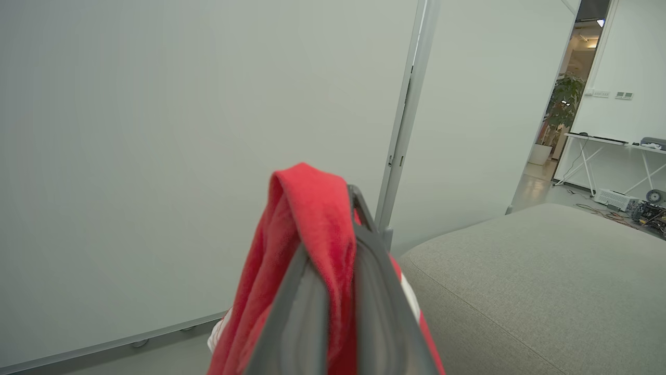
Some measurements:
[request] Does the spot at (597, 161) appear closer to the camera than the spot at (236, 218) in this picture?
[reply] no
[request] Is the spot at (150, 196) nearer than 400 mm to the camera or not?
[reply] no
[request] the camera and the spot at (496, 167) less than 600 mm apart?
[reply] no
